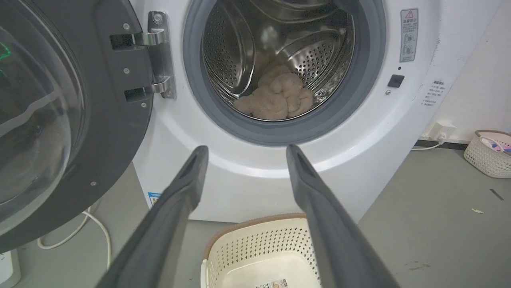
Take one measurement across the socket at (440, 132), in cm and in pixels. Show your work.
Physical size ≈ 11.2 cm
Opposite edges: (436, 140), (448, 122)
Size in the image = √((448 − 436)² + (140 − 122)²) = 22 px
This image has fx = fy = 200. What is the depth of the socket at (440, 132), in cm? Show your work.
Distance from the camera = focal length × physical size / size in the image = 200 × 11.2 / 22 = 101.8 cm
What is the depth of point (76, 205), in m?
0.306
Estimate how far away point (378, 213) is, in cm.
68.5
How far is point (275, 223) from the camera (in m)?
0.471
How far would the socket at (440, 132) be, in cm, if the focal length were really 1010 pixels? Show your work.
Distance from the camera = focal length × physical size / size in the image = 1010 × 11.2 / 22 = 514.2 cm
